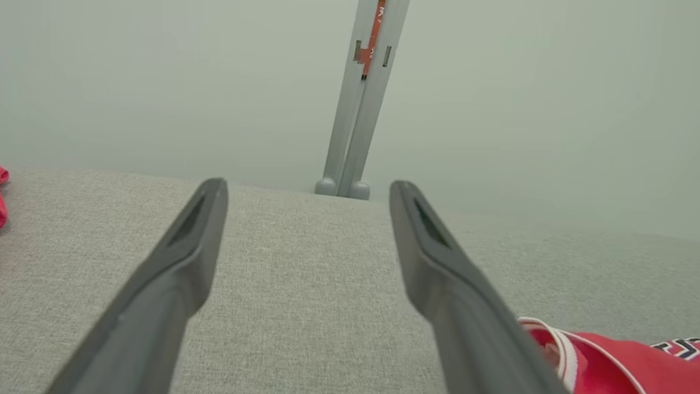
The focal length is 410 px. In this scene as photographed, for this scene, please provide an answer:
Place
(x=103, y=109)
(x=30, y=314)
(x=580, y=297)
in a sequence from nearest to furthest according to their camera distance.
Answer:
(x=30, y=314), (x=580, y=297), (x=103, y=109)

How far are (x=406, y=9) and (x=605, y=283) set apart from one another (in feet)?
1.563

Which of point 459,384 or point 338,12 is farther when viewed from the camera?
point 338,12

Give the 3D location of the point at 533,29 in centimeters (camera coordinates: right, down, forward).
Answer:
(30.7, -28.4, 71.1)

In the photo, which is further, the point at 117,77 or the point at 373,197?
the point at 373,197

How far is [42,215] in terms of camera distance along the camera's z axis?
1.032 ft

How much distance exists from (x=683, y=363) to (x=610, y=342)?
0.171 ft

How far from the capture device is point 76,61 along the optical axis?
1.948ft

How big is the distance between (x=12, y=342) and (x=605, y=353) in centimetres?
34.5

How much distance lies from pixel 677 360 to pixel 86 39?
30.65 inches

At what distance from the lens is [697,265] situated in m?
0.526

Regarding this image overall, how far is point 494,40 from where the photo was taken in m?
0.709

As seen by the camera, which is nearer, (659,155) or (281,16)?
(281,16)

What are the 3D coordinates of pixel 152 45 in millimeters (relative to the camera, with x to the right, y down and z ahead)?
(-319, -246, 606)

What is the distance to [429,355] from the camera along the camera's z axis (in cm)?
28.4

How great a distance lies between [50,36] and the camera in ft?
1.857

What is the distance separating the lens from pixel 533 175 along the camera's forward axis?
0.862 metres

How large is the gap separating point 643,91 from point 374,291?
76.2 cm

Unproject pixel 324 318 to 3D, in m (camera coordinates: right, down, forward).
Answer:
(-0.018, 0.085, 0.289)

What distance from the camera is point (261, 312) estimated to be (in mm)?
279

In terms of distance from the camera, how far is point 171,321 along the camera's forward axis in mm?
70

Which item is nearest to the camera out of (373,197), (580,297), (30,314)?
(30,314)
